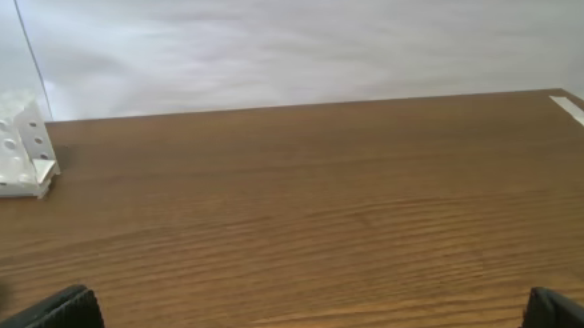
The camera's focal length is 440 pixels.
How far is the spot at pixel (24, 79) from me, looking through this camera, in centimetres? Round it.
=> Its depth is about 57 cm.
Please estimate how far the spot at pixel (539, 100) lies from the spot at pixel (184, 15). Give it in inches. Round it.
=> Looks like 21 in.
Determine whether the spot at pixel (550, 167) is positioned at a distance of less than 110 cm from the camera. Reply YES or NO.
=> YES.
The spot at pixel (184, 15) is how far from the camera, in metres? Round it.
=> It's 0.56 m away.
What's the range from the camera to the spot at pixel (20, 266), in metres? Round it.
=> Depth: 0.36 m.
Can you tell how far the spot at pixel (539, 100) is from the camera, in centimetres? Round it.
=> It's about 66 cm away.
